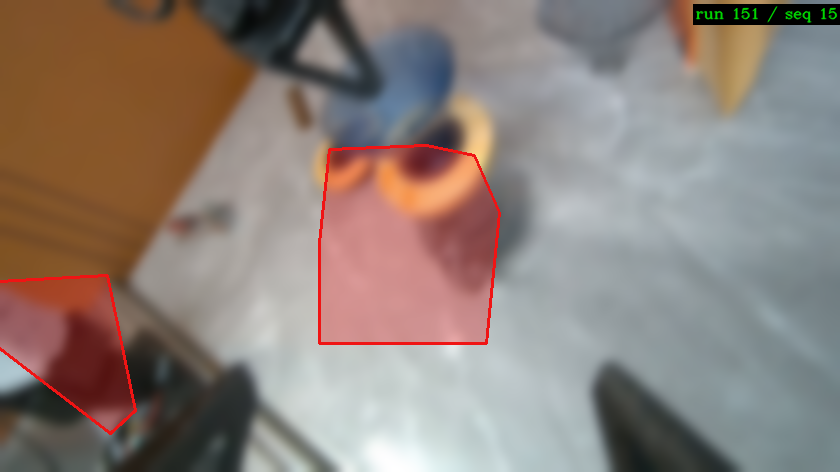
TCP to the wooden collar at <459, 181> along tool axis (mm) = 150
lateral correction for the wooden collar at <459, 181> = right
